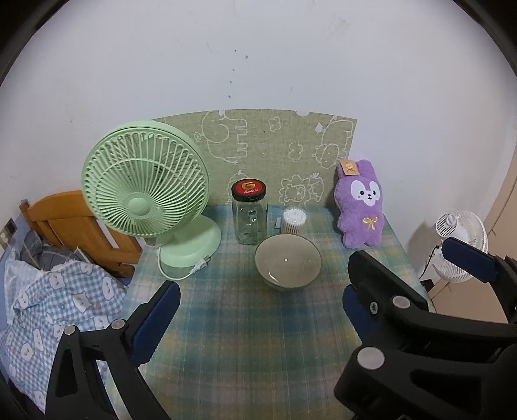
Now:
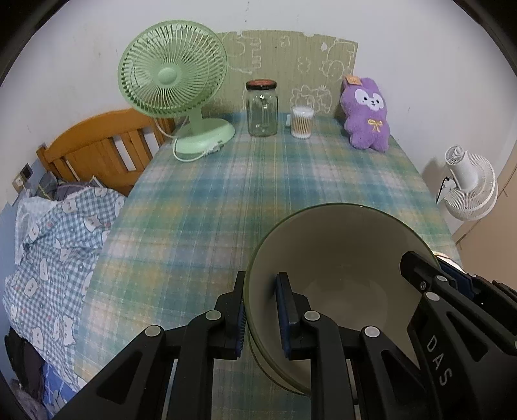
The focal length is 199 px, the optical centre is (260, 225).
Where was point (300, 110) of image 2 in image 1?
[291, 216]
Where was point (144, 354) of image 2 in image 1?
on the gripper
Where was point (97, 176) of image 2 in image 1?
[81, 248]
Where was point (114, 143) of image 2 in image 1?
[95, 220]
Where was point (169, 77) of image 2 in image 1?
[141, 209]
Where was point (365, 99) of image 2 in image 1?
[362, 193]
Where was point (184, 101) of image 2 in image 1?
[161, 230]
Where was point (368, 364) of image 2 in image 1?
on the gripper
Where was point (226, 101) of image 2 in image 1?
[209, 193]
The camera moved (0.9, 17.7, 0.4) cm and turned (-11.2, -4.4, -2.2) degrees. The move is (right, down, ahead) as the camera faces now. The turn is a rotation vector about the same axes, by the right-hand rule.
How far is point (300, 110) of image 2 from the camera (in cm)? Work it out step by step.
Match in image 1: (291, 216)
Lens distortion: too large to triangulate
Depth ≈ 41.5 cm
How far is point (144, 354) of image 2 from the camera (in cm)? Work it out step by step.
Match in image 1: it moves with the camera, so can't triangulate
Depth ≈ 4.9 cm
